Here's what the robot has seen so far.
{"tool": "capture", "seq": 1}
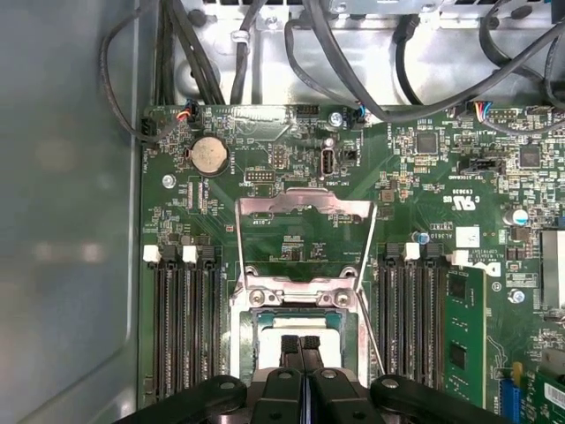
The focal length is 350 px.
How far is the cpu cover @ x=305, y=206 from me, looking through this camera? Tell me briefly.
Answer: The depth is 19.3 cm.
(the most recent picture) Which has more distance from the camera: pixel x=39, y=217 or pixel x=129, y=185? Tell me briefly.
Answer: Pixel x=129, y=185 is the farther one.
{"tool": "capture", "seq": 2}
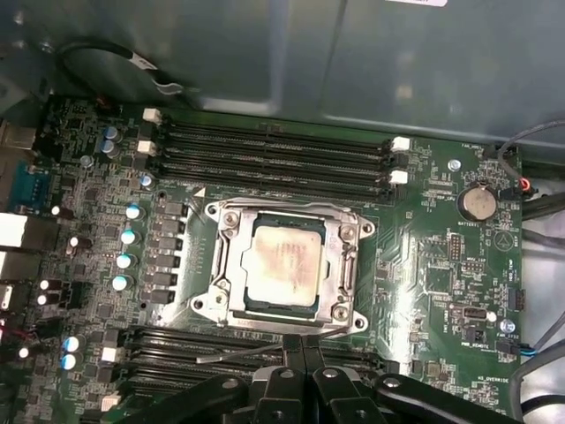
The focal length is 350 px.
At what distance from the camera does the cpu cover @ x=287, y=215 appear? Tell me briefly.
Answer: Its depth is about 20.7 cm.
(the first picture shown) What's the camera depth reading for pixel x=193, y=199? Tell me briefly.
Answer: The camera is 19.9 cm from pixel x=193, y=199.
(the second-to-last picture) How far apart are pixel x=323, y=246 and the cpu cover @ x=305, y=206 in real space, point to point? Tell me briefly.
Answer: Best guess: 2.4 cm.
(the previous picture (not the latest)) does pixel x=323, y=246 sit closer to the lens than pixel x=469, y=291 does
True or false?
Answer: False.
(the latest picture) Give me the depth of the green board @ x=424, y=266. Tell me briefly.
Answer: 20.9 cm from the camera.
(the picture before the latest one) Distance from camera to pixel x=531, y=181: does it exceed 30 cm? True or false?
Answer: False.
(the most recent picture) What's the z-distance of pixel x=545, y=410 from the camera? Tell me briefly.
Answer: About 20.8 cm from the camera.
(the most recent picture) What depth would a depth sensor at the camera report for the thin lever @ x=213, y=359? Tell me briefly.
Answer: Approximately 19.5 cm.
